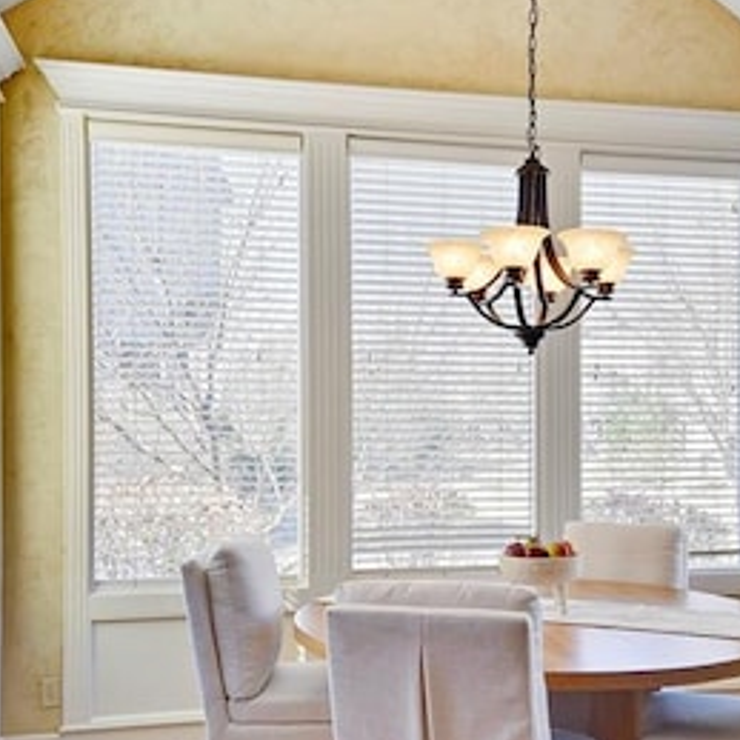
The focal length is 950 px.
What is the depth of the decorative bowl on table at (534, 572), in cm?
278.7
